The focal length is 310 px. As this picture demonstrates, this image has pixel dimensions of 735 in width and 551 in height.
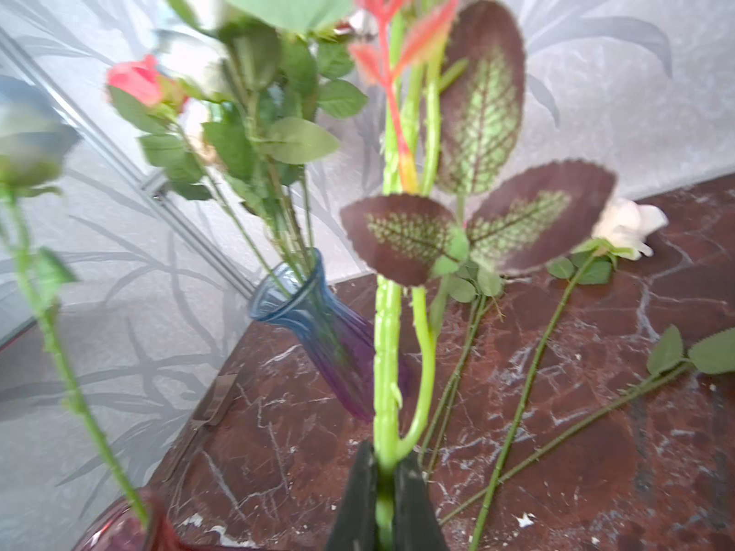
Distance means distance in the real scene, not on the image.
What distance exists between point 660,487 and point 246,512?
0.48 m

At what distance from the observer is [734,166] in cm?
39.3

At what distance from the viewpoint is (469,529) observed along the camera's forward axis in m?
0.29

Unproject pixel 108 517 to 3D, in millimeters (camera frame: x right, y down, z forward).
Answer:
(-192, 169, 237)

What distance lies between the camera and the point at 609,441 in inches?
10.68

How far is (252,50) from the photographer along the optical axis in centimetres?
17.9

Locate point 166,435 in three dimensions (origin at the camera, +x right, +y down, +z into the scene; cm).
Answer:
(-46.0, 34.5, 72.9)

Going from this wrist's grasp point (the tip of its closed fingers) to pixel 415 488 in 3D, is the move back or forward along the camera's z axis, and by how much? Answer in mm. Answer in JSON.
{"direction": "back", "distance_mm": 22}

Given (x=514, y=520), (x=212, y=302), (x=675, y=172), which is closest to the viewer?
(x=514, y=520)

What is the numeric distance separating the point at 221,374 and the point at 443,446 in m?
0.61

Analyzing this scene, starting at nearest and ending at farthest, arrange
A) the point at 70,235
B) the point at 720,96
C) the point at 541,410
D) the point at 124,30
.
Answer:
the point at 541,410 → the point at 720,96 → the point at 124,30 → the point at 70,235

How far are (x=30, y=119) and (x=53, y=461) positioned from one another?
0.67 metres

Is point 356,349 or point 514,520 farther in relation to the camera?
point 356,349

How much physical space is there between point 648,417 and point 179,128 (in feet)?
1.78

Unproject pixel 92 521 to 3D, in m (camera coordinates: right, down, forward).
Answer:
(-0.523, 0.439, 0.608)

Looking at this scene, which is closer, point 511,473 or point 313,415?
point 511,473

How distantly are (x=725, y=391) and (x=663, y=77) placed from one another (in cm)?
35.8

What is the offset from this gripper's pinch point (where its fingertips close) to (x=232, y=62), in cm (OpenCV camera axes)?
(-8.0, -16.5, 8.8)

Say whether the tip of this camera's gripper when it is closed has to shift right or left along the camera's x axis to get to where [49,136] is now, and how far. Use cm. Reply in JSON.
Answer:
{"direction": "left", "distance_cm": 21.1}

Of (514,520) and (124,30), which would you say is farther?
(124,30)

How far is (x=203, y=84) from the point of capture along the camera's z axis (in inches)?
9.67

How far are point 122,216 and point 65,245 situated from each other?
0.402 feet

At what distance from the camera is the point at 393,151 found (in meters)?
0.07

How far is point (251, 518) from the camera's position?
1.424 feet

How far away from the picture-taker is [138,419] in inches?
27.42

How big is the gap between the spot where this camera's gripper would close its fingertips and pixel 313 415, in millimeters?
449

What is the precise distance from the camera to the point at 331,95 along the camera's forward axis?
314mm
